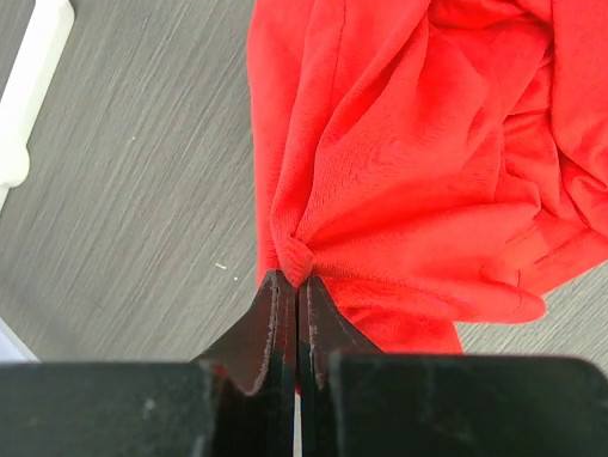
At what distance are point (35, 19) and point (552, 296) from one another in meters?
0.497

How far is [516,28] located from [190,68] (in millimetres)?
261

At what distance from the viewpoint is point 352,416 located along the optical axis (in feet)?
0.109

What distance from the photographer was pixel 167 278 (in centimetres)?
43.9

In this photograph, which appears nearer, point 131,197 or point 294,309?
point 294,309

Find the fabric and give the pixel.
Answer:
[436,150]

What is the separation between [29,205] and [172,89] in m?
0.218

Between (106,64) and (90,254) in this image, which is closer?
(106,64)

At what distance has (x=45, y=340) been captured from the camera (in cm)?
51.2

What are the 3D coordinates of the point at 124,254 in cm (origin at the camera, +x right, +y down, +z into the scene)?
(-17.4, 2.5, 45.5)

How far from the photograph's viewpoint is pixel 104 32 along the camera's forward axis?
1.405ft

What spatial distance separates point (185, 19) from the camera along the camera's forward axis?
0.395 m

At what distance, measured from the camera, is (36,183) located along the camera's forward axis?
0.486m

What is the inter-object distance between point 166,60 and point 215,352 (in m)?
0.381

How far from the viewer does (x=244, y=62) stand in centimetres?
38.0

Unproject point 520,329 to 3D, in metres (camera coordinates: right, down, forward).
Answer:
(0.153, 0.071, 0.331)

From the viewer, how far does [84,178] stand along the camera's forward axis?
1.511ft

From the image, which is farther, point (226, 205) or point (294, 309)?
point (226, 205)
